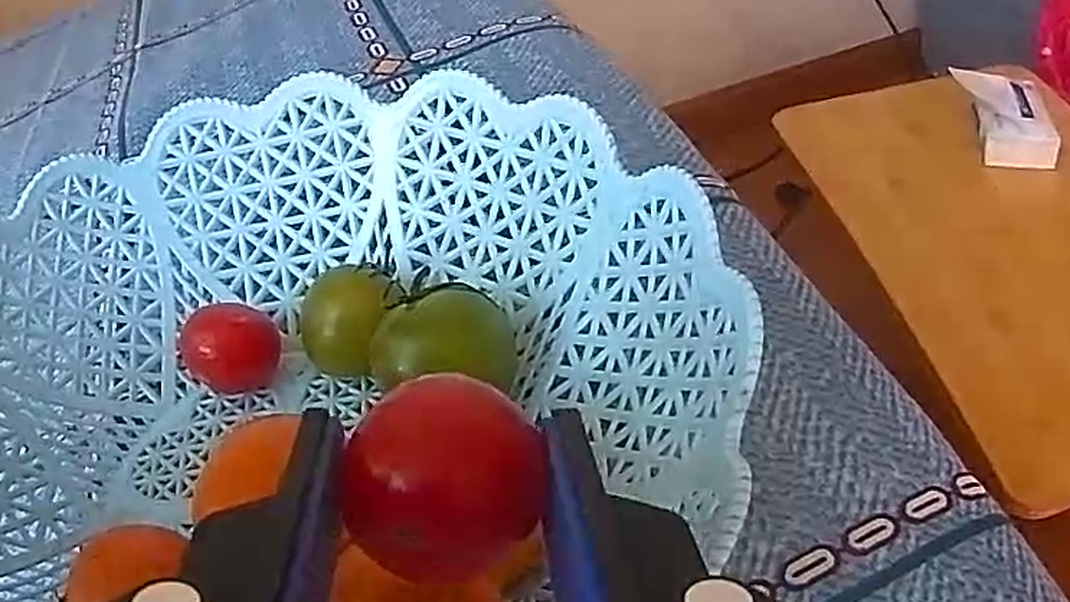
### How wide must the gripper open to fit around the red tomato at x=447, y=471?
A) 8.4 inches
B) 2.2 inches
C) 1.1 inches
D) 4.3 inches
C

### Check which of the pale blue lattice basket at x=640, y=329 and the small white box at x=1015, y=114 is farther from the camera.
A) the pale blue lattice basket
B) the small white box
B

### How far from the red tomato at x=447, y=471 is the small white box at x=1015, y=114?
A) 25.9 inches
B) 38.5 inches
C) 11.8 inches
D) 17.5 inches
B

